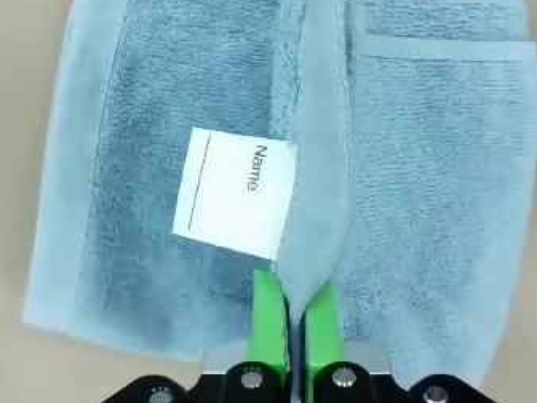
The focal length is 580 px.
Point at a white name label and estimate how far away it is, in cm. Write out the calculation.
Location: (238, 178)
Endpoints: (224, 247), (246, 136)
Apparent span = √((246 - 224)² + (247 - 136)²) = 113 px
Actual span ≈ 2.8 cm
Distance = focal length × actual span / apparent span = 580 × 2.8 / 113 = 14.4 cm
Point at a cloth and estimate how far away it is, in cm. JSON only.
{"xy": [210, 26], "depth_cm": 21.3}
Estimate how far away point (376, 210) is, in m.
0.20
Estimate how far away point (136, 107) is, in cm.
21.3
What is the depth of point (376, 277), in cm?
20.1
